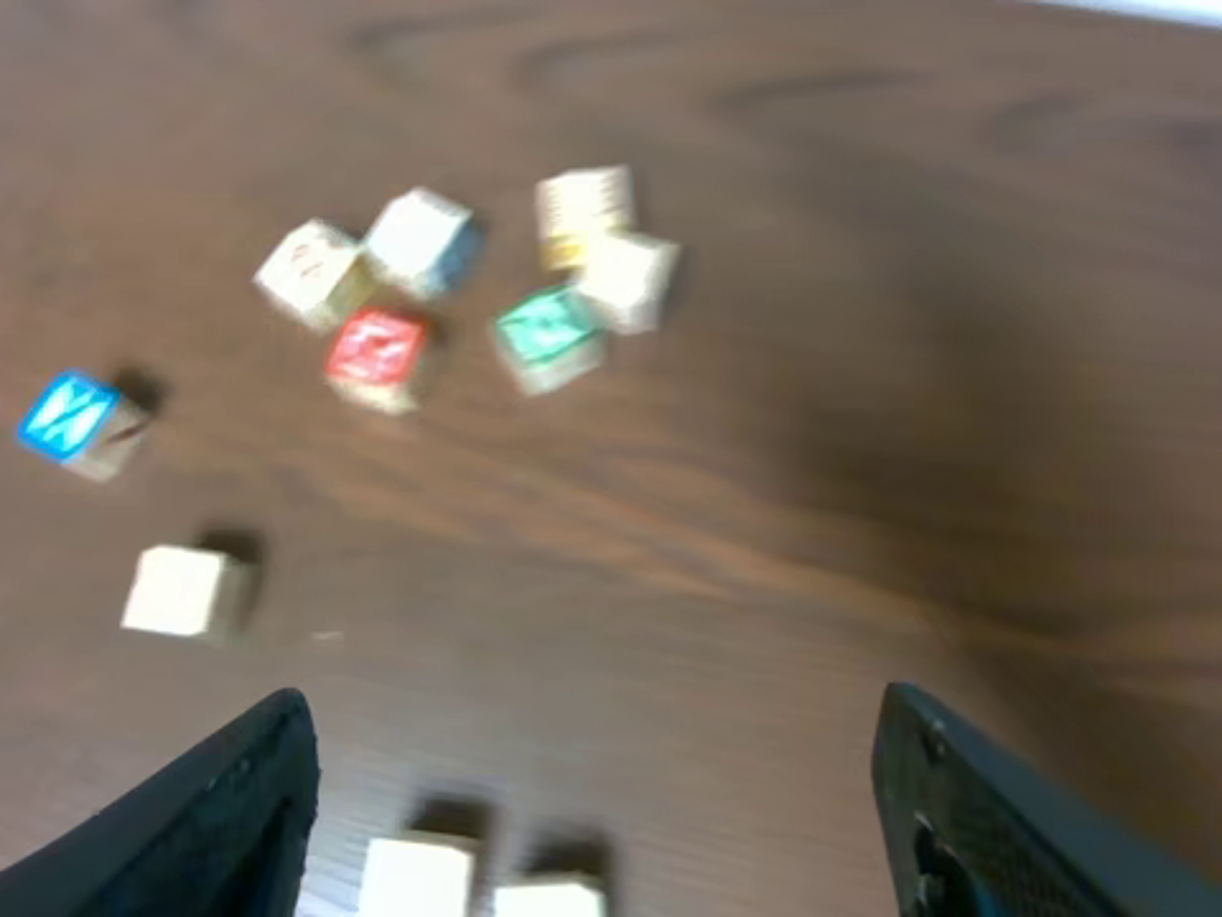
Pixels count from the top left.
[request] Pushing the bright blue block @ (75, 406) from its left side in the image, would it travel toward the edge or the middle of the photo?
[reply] the middle
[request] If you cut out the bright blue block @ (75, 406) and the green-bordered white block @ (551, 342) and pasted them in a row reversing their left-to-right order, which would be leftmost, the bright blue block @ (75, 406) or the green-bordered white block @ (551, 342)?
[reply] the green-bordered white block
